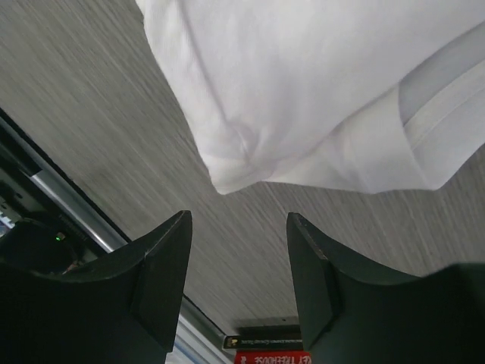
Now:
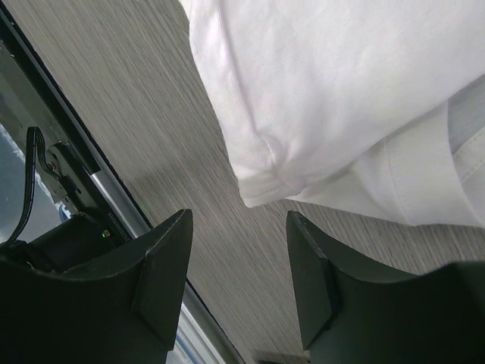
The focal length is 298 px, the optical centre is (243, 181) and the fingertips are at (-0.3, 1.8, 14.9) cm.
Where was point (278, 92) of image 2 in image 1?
[245, 81]
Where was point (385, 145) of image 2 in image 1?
[346, 124]
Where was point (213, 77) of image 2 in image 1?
[176, 70]
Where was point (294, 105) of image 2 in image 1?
[262, 94]
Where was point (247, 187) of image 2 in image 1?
[220, 175]
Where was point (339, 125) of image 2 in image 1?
[305, 110]
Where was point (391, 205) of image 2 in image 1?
[355, 178]
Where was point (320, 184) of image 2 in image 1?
[290, 165]
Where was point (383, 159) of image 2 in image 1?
[345, 138]
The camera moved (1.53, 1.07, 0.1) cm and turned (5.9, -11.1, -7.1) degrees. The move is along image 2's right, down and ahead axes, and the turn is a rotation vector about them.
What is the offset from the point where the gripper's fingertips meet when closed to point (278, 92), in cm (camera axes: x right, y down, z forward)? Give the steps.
In image 1: (245, 81)
Lens distortion: small
Without the rotation = (245, 81) rotated by (-5.9, 11.1, 7.1) degrees = (313, 117)
Shift in x = 313 − 278 = 35 px
Pixels from centre = 313 − 243 = 70 px
Depth = (focal length × move right − pixels from centre × move ahead) / shift = (298 × 1.53 − 70 × 0.1) / 35 = (455.94 − 7) / 35 = 448.94 / 35 = 12.8 cm
Right of the camera = (x − centre x) × depth / focal length = (278 − 243) × 12.8 / 298 = 1.5 cm
Down from the camera = (y − centre y) × depth / focal length = (92 − 181) × 12.8 / 298 = -3.8 cm
From the fingertips = (right, down, depth) − fingertips = (1.5, -3.8, 12.8) − (-0.3, 1.8, 14.9) = (1.8, -5.6, -2.1) cm
Would the fingertips close on that exact spot? no
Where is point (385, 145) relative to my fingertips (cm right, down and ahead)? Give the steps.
In image 1: (346, 124)
Lens distortion: small
Without the rotation = (346, 124) rotated by (-5.9, 11.1, 7.1) degrees = (419, 169)
Shift in x = 419 − 385 = 34 px
Pixels from centre = 419 − 243 = 176 px
Depth = (focal length × move right − pixels from centre × move ahead) / shift = (298 × 1.53 − 176 × 0.1) / 34 = (455.94 − 17.6) / 34 = 438.34 / 34 = 12.9 cm
Right of the camera = (x − centre x) × depth / focal length = (385 − 243) × 12.9 / 298 = 6.1 cm
Down from the camera = (y − centre y) × depth / focal length = (145 − 181) × 12.9 / 298 = -1.6 cm
From the fingertips = (right, down, depth) − fingertips = (6.1, -1.6, 12.9) − (-0.3, 1.8, 14.9) = (6.4, -3.4, -2.0) cm
Would the fingertips close on that exact spot? no
